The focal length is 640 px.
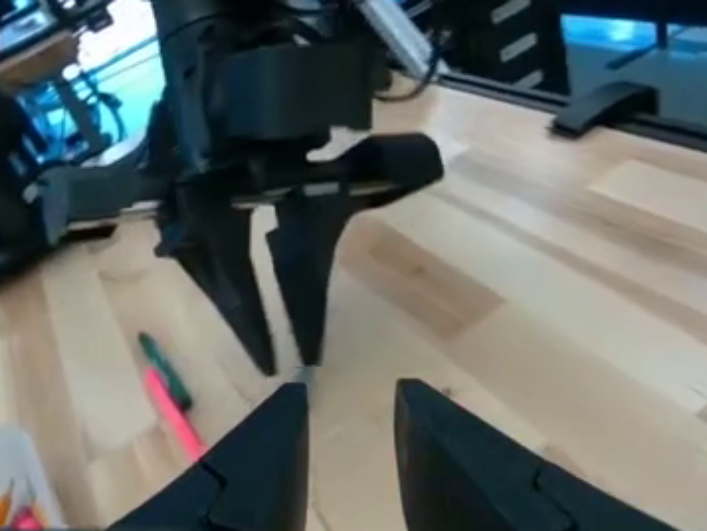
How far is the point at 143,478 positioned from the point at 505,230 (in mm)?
234

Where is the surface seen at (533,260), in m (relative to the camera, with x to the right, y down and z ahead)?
(0.092, -0.002, 0.341)

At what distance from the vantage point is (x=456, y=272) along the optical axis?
0.354m

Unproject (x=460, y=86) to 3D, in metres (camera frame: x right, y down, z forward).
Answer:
(0.086, -0.146, 0.545)

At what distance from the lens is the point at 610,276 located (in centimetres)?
31.4

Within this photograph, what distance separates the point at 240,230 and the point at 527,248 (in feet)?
0.521

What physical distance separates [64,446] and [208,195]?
180mm

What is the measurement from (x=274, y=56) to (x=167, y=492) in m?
0.196

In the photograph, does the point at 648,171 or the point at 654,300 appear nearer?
the point at 654,300

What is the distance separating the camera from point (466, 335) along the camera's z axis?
31.2 cm

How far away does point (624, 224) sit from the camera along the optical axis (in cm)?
34.0

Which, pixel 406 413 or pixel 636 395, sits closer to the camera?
pixel 406 413

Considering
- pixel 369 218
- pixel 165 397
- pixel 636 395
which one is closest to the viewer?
pixel 636 395

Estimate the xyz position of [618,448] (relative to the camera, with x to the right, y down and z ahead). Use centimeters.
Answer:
(9.7, 6.8, 24.1)

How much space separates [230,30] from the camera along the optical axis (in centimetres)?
28.1

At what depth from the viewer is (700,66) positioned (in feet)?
7.099

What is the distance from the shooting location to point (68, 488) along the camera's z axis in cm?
31.4

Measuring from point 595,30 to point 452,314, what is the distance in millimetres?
2626

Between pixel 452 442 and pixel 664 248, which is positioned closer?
pixel 452 442

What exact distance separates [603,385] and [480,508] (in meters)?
0.217

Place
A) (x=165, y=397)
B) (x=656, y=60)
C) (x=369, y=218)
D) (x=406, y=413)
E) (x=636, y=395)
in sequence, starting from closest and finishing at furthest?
(x=406, y=413) → (x=636, y=395) → (x=165, y=397) → (x=369, y=218) → (x=656, y=60)

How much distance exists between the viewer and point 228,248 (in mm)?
274

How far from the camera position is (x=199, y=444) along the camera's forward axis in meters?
0.306
